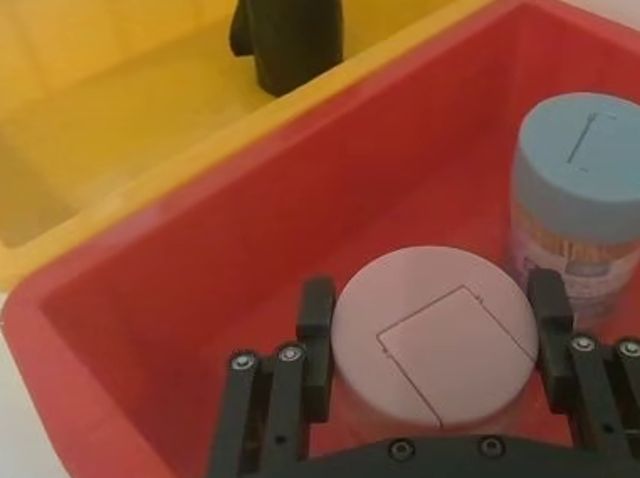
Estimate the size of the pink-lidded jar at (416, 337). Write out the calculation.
Real span ≈ 4.9 cm
Edge pixels: (331, 337), (536, 337)
Apparent span = 536 - 331 = 205 px
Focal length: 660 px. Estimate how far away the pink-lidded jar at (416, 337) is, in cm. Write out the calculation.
Distance from the camera = focal length · real span / apparent span = 660 · 4.9 / 205 = 15.8 cm
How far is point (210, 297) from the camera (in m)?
0.225
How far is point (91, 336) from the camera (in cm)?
19.4
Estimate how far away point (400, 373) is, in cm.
15.1
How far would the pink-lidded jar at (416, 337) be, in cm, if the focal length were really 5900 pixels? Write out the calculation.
Distance from the camera = focal length · real span / apparent span = 5900 · 4.9 / 205 = 141.0 cm
